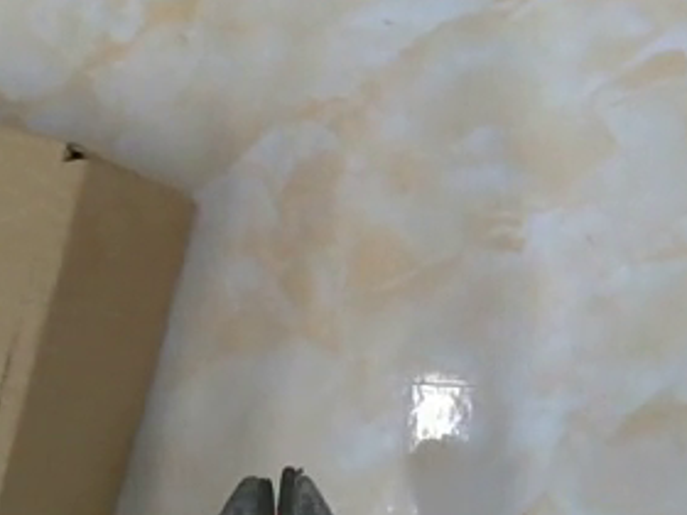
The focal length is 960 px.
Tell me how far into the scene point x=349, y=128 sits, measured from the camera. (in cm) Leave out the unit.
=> 21.8
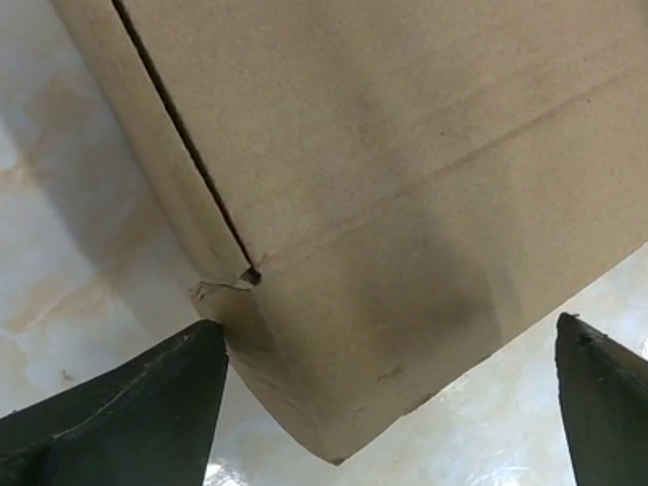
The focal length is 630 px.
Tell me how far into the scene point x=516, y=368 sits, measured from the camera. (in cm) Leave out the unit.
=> 21.1
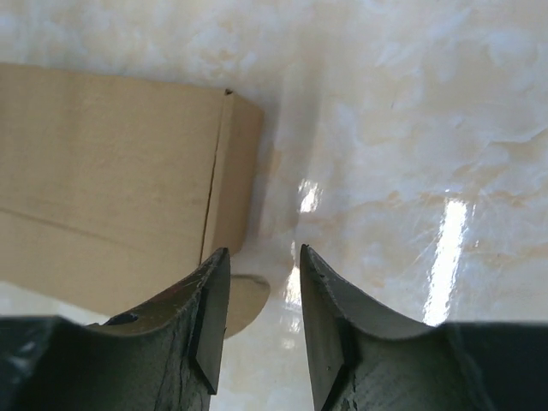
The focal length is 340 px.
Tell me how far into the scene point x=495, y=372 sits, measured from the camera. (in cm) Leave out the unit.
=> 3.1
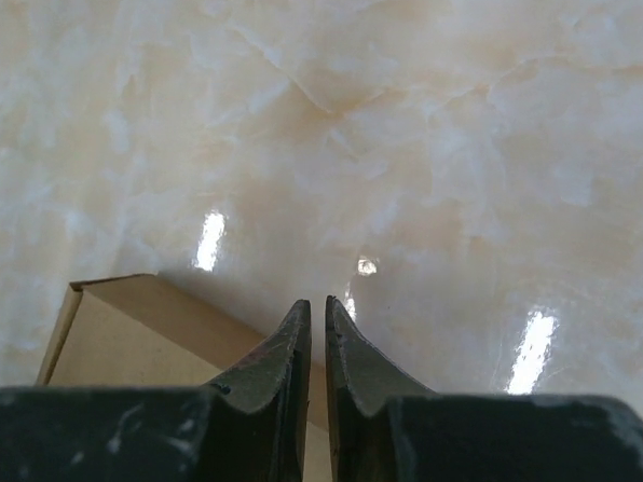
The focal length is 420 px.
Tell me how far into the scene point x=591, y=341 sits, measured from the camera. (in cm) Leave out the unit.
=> 17.6
